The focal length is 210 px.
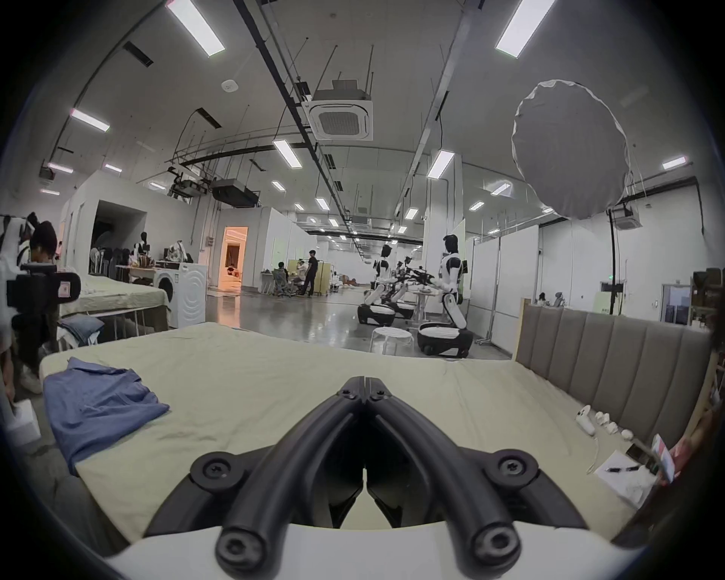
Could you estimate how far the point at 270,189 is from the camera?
8086mm

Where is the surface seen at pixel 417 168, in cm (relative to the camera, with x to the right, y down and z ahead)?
(189.5, -419.8, 652.3)

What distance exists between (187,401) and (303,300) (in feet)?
21.467

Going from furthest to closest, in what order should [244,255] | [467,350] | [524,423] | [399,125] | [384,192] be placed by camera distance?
1. [384,192]
2. [244,255]
3. [399,125]
4. [467,350]
5. [524,423]

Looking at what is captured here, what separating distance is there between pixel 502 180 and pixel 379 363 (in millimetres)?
8540

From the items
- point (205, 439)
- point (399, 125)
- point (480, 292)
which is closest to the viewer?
point (205, 439)

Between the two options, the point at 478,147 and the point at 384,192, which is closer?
the point at 478,147

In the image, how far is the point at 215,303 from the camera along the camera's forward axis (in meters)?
4.359

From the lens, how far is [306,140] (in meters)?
3.707

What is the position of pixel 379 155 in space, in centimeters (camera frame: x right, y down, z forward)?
(56.7, -458.7, 634.7)

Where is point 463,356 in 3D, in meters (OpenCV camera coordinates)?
(1.287, 0.838, 2.471)

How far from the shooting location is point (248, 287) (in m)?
6.999

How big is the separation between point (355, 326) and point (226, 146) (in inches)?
297.56

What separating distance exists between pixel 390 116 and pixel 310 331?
18.413 ft

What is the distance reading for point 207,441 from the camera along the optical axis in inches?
11.74

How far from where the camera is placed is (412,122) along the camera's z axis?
4.547 metres

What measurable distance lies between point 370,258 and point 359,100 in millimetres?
6419

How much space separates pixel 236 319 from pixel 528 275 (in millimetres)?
4544

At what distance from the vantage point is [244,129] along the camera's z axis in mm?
4771

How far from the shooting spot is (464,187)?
22.363 ft

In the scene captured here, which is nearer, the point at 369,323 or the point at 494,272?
the point at 494,272

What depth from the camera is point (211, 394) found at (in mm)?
473
